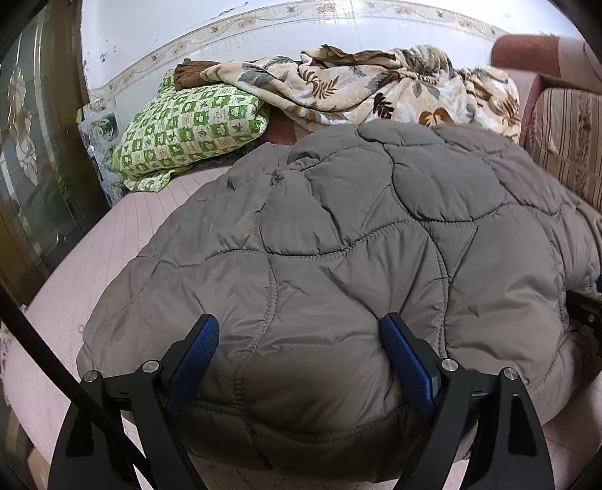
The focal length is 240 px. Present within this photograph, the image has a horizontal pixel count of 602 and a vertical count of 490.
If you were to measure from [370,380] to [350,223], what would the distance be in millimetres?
87

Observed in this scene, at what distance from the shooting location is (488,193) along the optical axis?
0.111 metres

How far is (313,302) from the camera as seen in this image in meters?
0.108

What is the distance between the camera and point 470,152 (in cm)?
16.0

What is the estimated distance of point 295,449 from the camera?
2.46 inches

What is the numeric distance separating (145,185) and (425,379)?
757 mm

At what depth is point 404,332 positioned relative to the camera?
0.082m

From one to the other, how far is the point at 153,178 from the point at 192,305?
0.655 metres

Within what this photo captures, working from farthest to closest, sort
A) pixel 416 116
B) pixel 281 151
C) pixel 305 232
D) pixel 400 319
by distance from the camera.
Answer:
pixel 416 116, pixel 281 151, pixel 305 232, pixel 400 319

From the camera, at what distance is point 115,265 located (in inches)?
11.99

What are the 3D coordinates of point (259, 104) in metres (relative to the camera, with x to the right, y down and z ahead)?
(-0.101, -0.348, 0.506)

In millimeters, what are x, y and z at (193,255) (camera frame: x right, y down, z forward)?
(-75, 7, 152)

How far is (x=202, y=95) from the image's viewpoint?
0.489 metres

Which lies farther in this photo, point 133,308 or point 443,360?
point 133,308

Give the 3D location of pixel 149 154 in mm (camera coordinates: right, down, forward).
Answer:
(-421, -256, 531)

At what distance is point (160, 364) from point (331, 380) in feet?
0.199

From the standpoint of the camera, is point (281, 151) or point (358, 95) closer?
point (281, 151)

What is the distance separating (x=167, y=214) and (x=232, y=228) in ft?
1.209

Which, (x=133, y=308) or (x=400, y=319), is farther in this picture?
(x=133, y=308)

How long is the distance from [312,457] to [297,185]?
160 mm

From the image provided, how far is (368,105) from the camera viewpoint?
0.508m

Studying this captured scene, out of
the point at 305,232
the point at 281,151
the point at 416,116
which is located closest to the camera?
the point at 305,232

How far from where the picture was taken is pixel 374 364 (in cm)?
7.7
